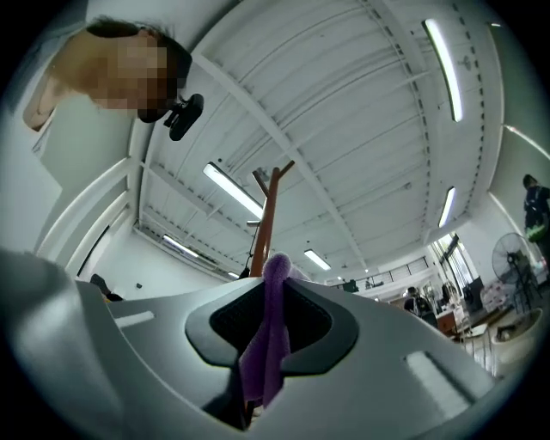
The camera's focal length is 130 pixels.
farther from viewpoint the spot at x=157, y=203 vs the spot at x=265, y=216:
The spot at x=157, y=203
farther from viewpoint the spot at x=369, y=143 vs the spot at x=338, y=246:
The spot at x=338, y=246
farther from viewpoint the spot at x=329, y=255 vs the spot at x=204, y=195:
The spot at x=329, y=255
